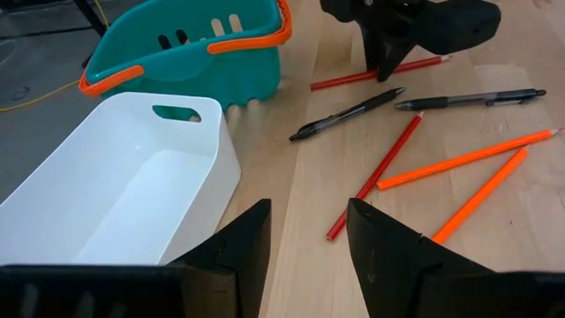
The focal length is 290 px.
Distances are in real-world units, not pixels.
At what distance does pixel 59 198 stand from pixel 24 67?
3.304 metres

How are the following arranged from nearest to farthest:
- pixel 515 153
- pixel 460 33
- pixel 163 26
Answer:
pixel 460 33 → pixel 515 153 → pixel 163 26

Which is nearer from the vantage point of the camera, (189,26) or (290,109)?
(290,109)

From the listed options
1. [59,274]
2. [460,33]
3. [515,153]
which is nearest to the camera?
[59,274]

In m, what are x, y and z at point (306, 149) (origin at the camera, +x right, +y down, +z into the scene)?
(0.023, -0.013, 0.300)

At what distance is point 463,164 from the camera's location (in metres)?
0.256

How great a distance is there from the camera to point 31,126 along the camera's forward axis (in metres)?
1.955

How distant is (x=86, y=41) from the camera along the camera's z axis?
266.6 cm

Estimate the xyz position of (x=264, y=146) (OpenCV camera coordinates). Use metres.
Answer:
(-0.023, -0.017, 0.314)

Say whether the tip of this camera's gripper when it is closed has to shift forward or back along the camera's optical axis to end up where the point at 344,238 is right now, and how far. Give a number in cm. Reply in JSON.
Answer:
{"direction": "forward", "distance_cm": 12.6}

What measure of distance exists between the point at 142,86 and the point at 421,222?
0.289 meters

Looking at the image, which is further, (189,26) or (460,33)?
(189,26)

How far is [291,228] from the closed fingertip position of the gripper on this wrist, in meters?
0.145

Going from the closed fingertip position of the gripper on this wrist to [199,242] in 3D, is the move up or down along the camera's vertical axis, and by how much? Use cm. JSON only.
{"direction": "down", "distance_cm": 4.4}

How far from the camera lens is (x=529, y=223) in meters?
0.216

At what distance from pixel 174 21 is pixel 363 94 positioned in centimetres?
27.2

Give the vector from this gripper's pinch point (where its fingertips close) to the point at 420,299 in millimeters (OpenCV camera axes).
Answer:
(18, 10, -50)

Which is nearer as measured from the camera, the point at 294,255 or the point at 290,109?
the point at 294,255

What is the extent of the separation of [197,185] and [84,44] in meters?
3.149

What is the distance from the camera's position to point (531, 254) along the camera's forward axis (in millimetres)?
202

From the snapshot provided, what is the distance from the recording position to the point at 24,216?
0.218 metres

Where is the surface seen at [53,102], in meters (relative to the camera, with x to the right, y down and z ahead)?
(-1.730, -0.447, 2.109)

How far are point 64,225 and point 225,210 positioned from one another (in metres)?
0.140

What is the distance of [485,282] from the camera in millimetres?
43

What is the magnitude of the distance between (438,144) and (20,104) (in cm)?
292.0

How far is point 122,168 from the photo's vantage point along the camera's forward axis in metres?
0.301

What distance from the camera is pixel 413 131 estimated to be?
11.35 inches
